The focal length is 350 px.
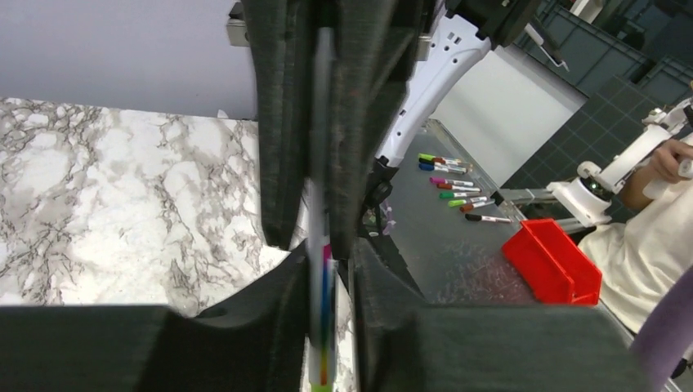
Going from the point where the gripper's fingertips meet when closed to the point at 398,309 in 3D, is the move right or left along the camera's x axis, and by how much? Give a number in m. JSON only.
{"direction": "right", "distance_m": 0.018}

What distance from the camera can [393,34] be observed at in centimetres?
11.8

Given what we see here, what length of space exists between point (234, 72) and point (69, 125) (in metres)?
0.27

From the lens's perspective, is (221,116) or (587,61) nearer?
(221,116)

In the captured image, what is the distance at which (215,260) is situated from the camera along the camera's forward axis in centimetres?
43.9

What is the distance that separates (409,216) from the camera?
67.4 centimetres

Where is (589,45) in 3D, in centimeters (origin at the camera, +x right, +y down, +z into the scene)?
(133.2, -86.2, 194.6)

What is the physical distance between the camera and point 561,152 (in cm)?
198.4

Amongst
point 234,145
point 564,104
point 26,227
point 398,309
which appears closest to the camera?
point 398,309

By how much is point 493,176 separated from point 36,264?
98.23 inches

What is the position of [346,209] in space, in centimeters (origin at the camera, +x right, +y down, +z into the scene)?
(-0.1, 0.2, 8.9)

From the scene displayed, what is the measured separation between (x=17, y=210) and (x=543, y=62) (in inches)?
97.91

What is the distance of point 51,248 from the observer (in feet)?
1.20

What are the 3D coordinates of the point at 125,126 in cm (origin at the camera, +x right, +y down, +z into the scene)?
(-33.8, -11.1, 52.9)

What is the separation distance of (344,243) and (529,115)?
2.49 metres

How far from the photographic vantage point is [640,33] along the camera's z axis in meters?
1.86

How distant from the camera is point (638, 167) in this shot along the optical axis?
0.96m

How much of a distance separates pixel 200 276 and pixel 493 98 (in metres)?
2.42

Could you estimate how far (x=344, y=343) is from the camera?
0.43 metres

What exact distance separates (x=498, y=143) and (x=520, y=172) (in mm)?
316

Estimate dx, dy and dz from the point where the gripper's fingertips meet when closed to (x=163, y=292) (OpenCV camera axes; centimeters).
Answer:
(-19.6, 8.2, 23.5)

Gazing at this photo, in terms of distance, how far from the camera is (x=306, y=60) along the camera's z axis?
3.52 inches

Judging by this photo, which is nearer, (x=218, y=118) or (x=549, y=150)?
(x=218, y=118)

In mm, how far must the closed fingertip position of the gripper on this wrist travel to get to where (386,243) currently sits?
449

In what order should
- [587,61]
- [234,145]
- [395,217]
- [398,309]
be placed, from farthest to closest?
[587,61] > [395,217] > [234,145] > [398,309]

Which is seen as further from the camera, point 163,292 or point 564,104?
point 564,104

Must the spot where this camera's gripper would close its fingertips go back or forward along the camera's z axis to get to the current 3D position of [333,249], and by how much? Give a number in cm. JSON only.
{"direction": "back", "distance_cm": 5.6}
